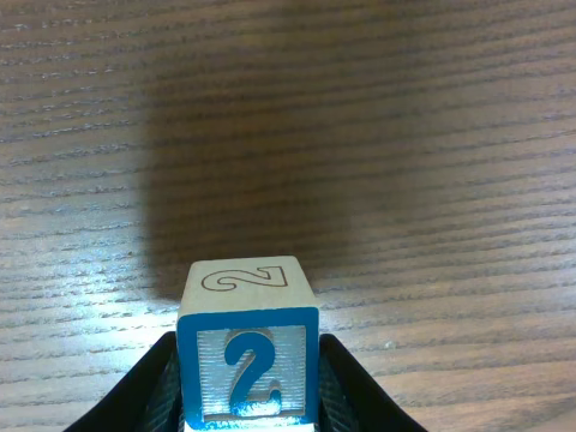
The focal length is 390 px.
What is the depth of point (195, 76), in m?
0.093
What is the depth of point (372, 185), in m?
0.102
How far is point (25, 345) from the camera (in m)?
0.109
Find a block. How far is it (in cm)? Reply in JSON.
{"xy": [247, 323], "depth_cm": 7.7}
